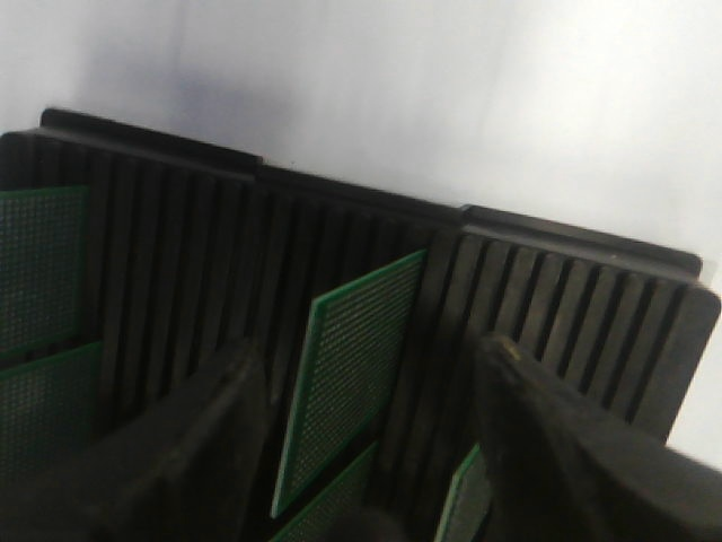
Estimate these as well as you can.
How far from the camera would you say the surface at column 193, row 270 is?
around 20.6 cm
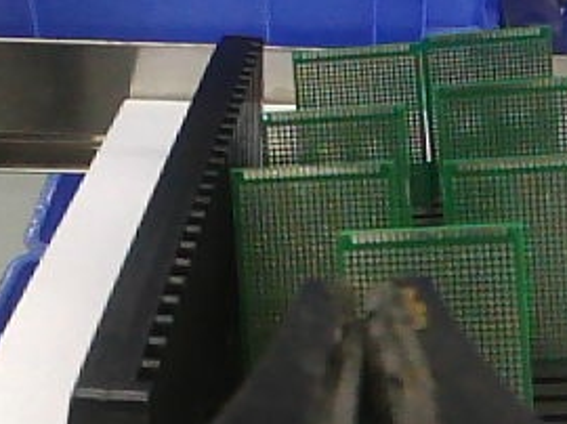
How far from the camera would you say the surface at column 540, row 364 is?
around 37.7 cm
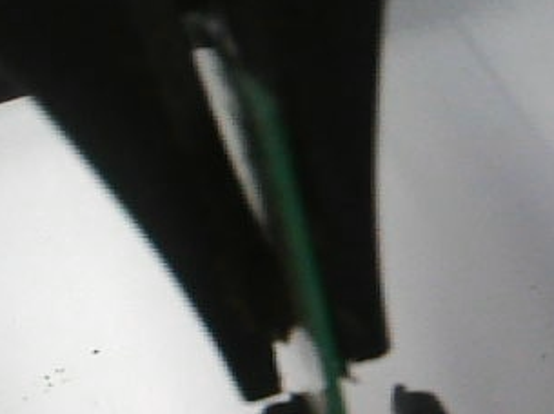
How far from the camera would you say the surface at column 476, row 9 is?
around 38.0 cm
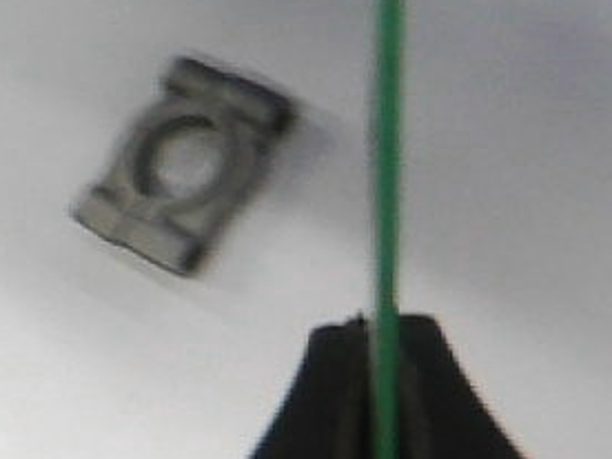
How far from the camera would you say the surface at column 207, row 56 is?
around 30.4 cm
